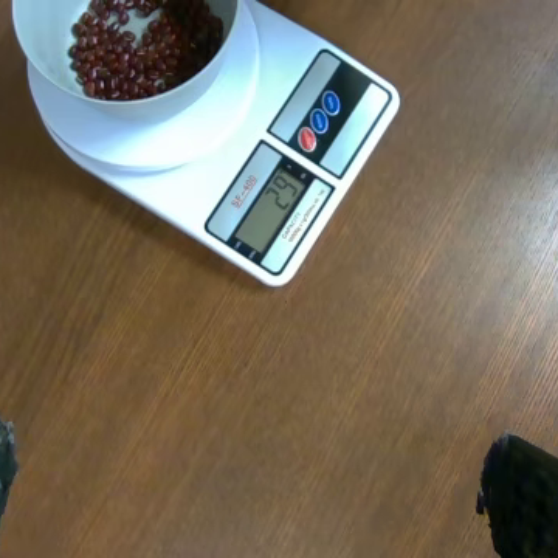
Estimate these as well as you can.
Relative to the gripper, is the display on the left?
no
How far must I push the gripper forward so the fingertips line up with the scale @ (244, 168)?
24.1 cm
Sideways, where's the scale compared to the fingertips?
left: 0.8 cm
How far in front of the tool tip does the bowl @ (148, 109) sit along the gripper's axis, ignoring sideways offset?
21.4 cm
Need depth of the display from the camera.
31.4 cm
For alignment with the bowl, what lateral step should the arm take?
left: 5.8 cm
